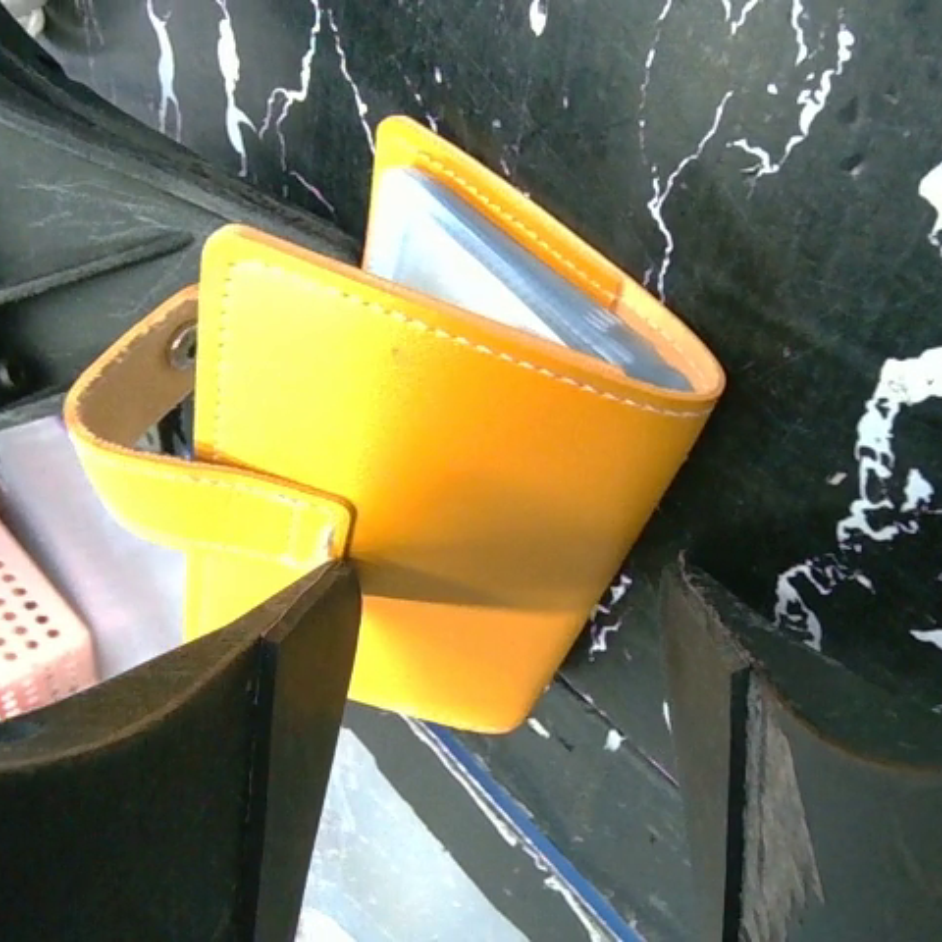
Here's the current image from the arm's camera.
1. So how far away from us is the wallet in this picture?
127 mm
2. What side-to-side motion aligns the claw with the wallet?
left 7 mm
